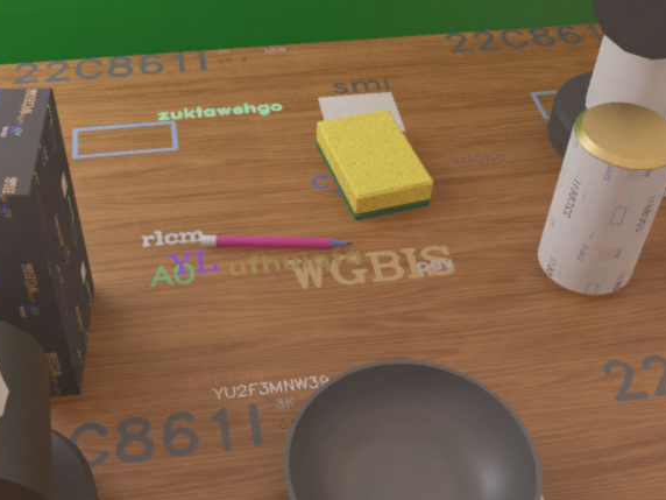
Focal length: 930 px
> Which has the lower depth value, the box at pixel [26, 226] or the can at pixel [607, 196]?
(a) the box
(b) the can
(a)
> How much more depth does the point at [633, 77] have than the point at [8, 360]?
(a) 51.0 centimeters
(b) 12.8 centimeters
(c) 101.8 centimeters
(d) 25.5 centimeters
(d)
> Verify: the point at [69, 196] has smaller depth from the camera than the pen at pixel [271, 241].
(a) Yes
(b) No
(a)
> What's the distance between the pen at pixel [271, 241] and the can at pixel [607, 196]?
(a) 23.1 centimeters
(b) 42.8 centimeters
(a)
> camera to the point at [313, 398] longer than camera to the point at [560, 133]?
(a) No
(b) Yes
(a)
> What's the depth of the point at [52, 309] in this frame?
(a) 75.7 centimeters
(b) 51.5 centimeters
(b)
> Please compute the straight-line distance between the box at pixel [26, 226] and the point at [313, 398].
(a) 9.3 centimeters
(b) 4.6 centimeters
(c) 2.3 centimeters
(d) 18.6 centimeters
(d)
